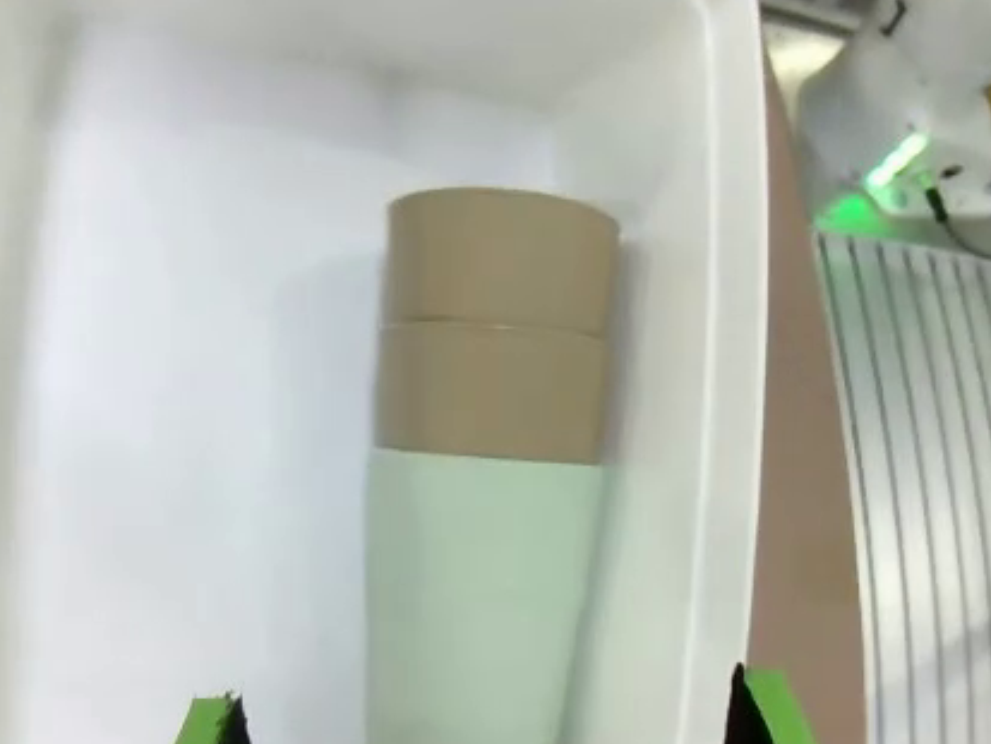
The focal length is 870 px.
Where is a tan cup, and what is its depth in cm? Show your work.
Pixel: (471, 392)
Edge pixels: (487, 457), (497, 328)
Span in the image = √((497 - 487)² + (457 - 328)²) = 129 px
Physical span ≈ 3.9 cm
Distance = focal length · physical span / span in the image = 870 · 3.9 / 129 = 26.3 cm
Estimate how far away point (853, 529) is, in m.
0.435
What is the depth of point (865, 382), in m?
0.626
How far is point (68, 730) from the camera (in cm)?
28.6
